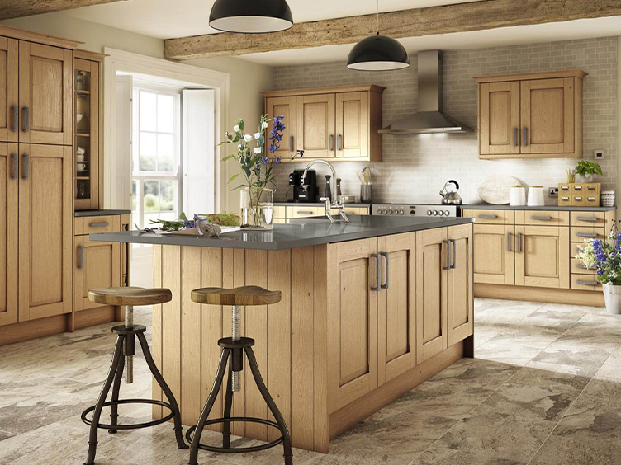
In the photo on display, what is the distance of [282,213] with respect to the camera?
28.1 feet

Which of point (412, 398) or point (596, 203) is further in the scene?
point (596, 203)

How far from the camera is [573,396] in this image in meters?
4.08

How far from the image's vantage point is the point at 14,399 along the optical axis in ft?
12.7

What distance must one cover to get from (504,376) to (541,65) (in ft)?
14.1

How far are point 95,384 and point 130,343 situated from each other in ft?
4.07

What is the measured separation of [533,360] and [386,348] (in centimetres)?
159

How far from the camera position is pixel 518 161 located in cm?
792

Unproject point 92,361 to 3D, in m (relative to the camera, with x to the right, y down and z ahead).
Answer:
(-1.43, 0.85, 4.74)

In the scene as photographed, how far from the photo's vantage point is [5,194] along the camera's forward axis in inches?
199

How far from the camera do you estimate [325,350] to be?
3152mm

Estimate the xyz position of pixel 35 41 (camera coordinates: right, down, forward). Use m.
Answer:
(-2.02, -1.40, 5.27)

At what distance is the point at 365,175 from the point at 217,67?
211 cm

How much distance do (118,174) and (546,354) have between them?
4.19 metres

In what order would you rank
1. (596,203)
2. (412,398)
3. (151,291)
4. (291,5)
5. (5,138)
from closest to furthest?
(151,291), (412,398), (5,138), (291,5), (596,203)

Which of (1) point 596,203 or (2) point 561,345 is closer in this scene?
(2) point 561,345

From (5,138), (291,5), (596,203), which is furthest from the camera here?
(596,203)

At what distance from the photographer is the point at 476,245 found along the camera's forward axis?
763 centimetres

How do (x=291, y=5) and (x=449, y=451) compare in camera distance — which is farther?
(x=291, y=5)

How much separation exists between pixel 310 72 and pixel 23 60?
4.41 meters

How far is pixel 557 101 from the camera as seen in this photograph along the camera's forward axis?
7.37 meters

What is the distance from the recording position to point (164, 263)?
3.52 meters

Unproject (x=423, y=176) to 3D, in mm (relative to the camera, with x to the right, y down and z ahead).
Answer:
(1290, -648, 8409)
